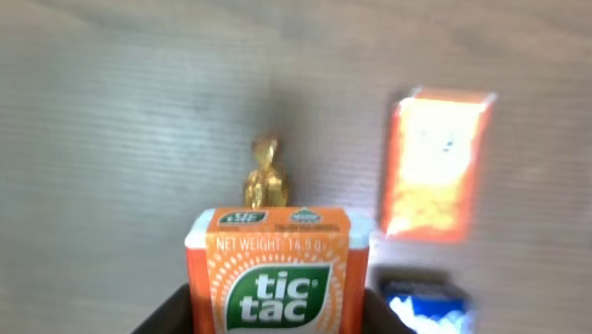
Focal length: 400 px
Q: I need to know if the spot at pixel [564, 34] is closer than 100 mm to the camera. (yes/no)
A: No
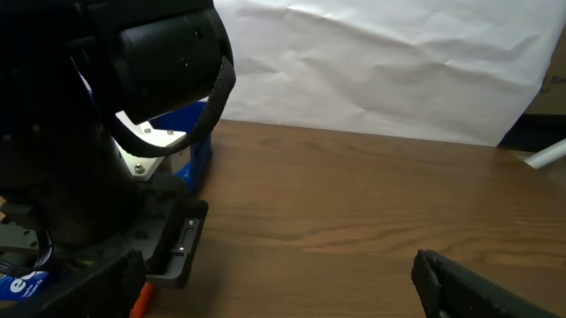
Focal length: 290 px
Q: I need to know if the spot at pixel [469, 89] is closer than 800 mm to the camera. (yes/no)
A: Yes
